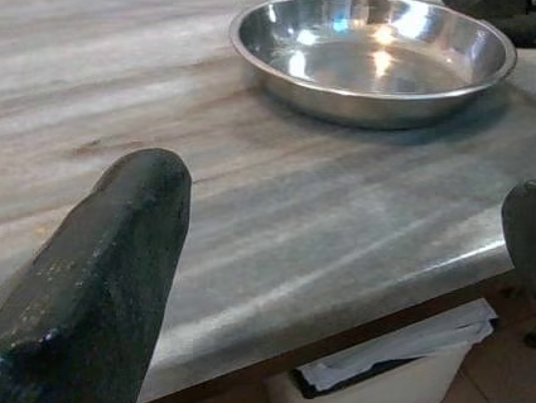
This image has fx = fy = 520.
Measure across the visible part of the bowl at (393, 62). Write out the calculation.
Physical size ≈ 13.2 cm
Opposite edges: (243, 56), (512, 67)
Size in pixels = √((512 - 243)² + (67 - 56)²) = 269 px
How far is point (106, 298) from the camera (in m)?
0.063
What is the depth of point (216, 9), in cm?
39.6
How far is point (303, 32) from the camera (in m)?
0.331
